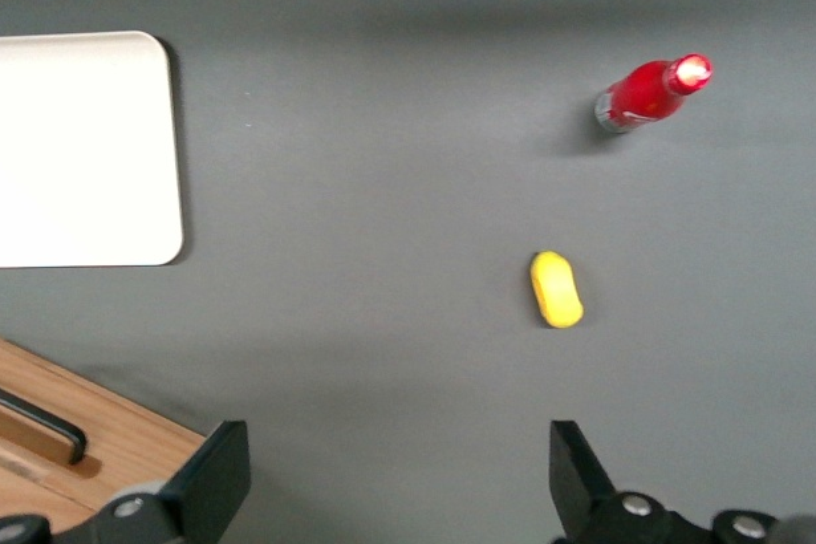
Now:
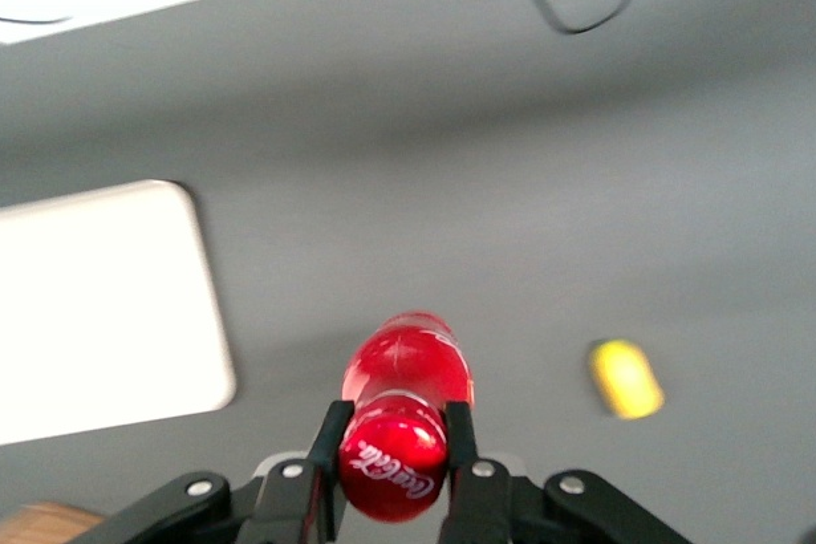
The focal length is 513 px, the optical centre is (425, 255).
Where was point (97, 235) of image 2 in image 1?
[75, 78]
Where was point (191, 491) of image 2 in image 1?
on the gripper
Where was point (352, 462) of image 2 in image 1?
moved
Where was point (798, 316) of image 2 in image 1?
[728, 260]
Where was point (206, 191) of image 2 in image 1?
[186, 52]
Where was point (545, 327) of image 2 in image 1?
[488, 233]
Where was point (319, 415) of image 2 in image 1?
[260, 286]
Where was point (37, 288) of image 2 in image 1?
[9, 121]
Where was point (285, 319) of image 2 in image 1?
[243, 187]
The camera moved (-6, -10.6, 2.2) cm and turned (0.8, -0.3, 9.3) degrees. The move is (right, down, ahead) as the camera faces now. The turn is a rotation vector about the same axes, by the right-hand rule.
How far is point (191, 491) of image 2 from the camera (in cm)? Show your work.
Match in image 1: it moves with the camera, so can't triangulate
Depth by eye ≈ 10.1 cm
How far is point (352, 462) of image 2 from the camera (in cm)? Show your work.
Match in image 1: it moved, so can't triangulate
Depth by eye ≈ 12.1 cm
